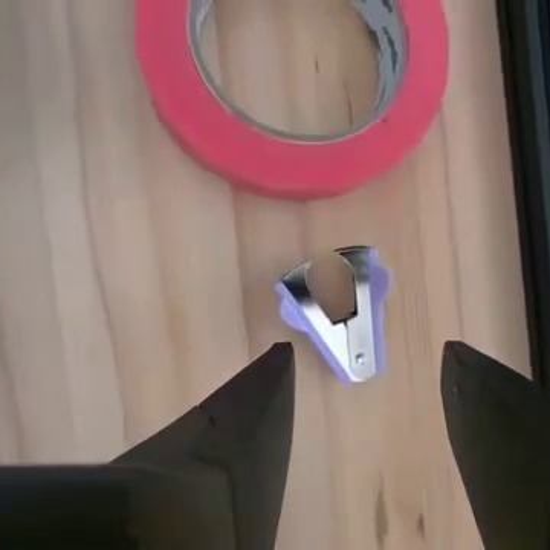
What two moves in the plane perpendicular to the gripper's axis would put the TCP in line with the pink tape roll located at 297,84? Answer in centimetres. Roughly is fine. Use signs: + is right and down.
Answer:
-2, -6
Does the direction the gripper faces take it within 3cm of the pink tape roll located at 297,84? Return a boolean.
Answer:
False
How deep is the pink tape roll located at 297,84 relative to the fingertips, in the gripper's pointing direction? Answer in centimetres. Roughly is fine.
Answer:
13
